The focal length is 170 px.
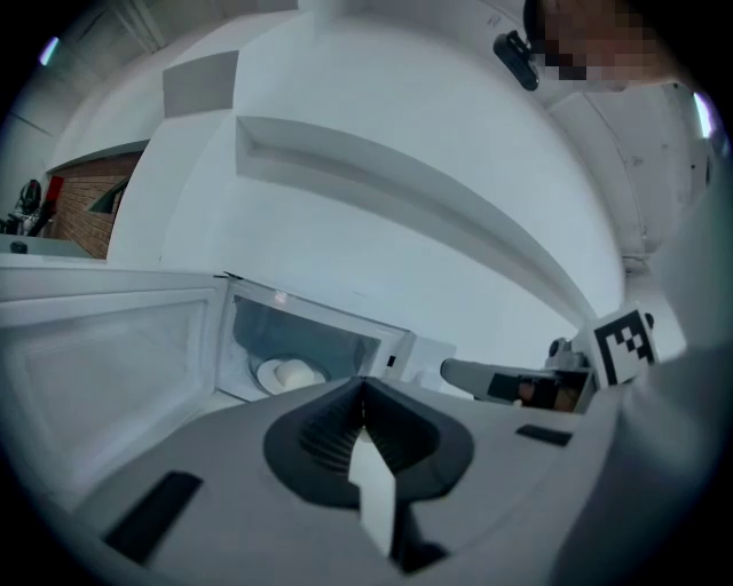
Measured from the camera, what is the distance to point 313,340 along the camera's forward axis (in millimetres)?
510

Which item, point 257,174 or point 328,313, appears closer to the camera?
point 328,313

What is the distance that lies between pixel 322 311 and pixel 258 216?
466 mm

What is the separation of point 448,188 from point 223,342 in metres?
0.734

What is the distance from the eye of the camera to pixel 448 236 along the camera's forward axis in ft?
2.019

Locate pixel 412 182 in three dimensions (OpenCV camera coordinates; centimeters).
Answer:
(16.3, -38.7, 53.9)

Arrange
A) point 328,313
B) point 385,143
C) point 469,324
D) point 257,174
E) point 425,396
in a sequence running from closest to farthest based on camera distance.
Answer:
point 425,396, point 328,313, point 385,143, point 257,174, point 469,324

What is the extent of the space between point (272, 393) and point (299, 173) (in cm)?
66.0

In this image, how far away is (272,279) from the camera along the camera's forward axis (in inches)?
20.44

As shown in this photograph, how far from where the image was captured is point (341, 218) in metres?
0.548

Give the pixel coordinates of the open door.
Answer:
(103, 355)

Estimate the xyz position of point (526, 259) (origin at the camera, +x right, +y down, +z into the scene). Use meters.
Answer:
(0.823, -0.169, 0.696)

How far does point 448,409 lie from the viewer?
0.061 metres

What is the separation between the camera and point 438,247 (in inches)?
24.01

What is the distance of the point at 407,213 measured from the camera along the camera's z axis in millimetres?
585

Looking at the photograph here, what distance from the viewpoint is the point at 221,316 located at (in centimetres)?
23.4

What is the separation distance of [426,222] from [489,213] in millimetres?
244

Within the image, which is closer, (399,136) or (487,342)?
(399,136)
